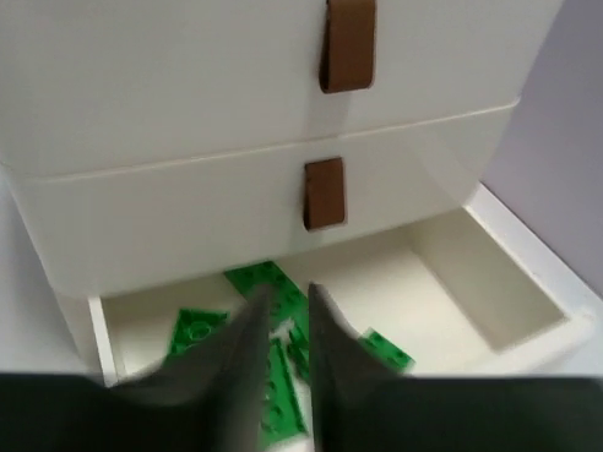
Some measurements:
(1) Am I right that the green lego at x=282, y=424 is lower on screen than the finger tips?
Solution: yes
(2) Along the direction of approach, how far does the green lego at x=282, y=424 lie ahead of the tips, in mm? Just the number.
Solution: 7
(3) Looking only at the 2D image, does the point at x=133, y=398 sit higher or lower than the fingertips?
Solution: lower
